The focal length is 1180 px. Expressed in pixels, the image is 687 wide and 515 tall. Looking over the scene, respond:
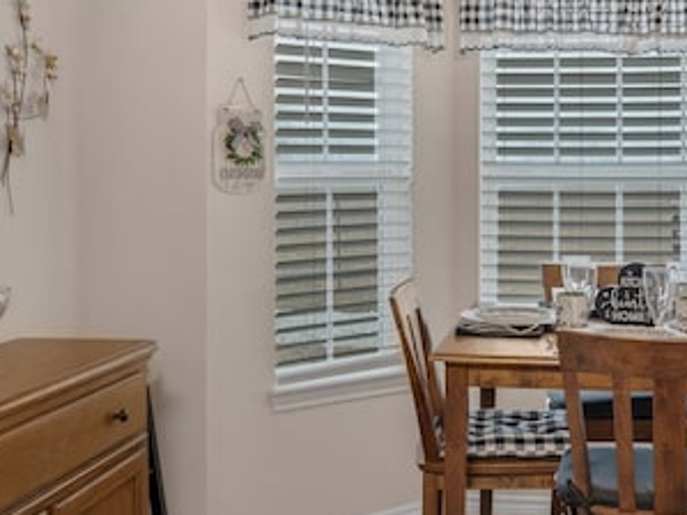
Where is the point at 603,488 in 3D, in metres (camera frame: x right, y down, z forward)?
(0.59, 0.53, 2.66)

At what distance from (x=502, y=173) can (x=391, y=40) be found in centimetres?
75

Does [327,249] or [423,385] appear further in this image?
[327,249]

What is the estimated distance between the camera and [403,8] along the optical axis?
14.1ft

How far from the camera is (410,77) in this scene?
447cm

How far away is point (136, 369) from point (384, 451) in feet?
5.20

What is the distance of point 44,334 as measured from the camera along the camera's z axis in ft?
12.1

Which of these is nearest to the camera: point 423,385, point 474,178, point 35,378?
point 35,378

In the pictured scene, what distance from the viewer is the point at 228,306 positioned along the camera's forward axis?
397 cm

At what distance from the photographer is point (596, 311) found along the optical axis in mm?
3281

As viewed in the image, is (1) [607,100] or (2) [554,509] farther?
(1) [607,100]

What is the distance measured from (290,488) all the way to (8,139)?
5.21ft

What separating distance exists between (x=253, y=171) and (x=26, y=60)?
33.3 inches

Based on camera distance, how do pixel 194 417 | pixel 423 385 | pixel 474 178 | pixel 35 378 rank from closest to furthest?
pixel 35 378 → pixel 423 385 → pixel 194 417 → pixel 474 178

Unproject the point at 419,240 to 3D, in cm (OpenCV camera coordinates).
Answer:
(29, -7, 455)

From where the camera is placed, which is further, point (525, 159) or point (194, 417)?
point (525, 159)

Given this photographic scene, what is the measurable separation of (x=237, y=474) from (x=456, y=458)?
1232 millimetres

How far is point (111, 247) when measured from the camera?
3932 millimetres

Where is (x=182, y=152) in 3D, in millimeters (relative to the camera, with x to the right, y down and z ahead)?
(-528, -343, 3900)

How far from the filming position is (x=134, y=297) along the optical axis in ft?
12.9

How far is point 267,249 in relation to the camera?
4.08 m

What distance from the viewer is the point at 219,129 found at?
392 centimetres

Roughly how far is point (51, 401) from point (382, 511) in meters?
2.10
